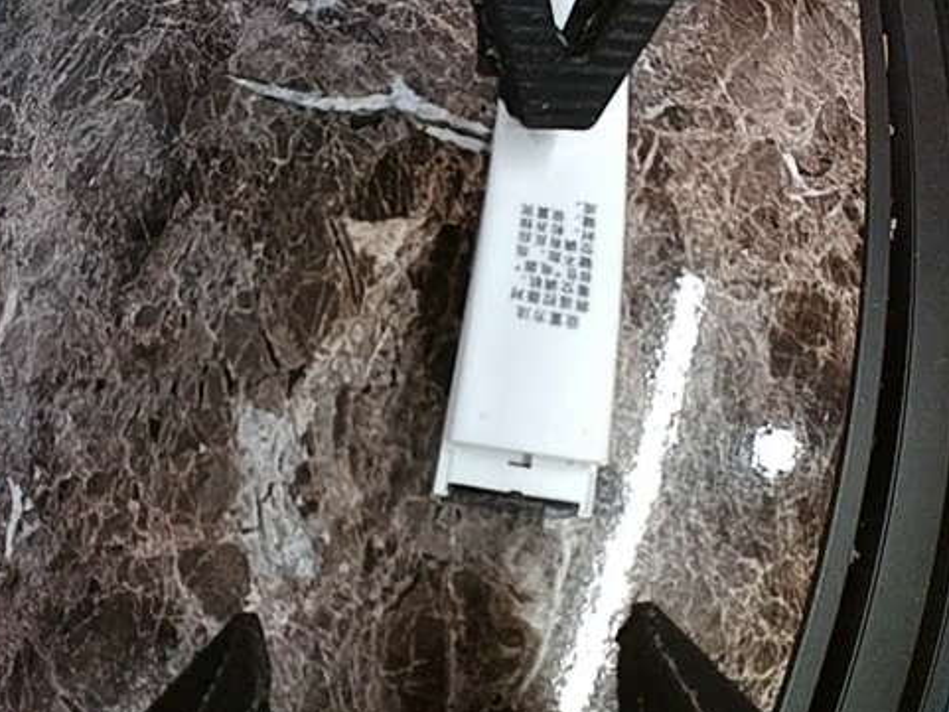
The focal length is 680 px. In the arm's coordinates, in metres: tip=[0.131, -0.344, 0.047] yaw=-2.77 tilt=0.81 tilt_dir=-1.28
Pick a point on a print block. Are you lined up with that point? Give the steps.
Print block: pixel (553, 263)
Going straight down, the gripper lands at: (431, 618)
Offset right in the picture ≈ 0.022 m
Offset up in the picture ≈ 0.067 m
Picture right, in the arm's axes = (cos(yaw), sin(yaw)) = (cos(-2.77), sin(-2.77)) = (-0.932, -0.363)
Picture up, in the arm's axes = (-sin(yaw), cos(yaw)) = (0.363, -0.932)
Move = offset right · picture right + offset up · picture up = 0.022 · (-0.932, -0.363) + 0.067 · (0.363, -0.932) = (0.004, -0.070) m
Target = tip + move = (0.131, -0.344) + (0.004, -0.070) = (0.135, -0.414) m
Distance to move = √(0.004² + (-0.070)²) = 0.070 m
Lined up (within 0.02 m)? 0.070 ≥ 0.02, so no
